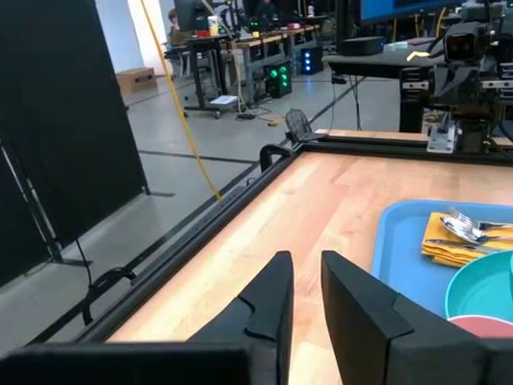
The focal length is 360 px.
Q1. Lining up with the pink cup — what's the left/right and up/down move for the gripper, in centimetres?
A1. 17.0 cm to the right, 14.5 cm down.

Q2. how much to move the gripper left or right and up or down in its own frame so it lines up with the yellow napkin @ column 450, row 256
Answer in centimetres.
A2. 22.1 cm to the right, 16.7 cm down.

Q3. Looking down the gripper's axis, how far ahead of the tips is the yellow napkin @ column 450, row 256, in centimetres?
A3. About 30.6 cm.

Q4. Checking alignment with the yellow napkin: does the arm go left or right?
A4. Right.

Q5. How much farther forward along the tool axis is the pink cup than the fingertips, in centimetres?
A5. About 14.6 cm.

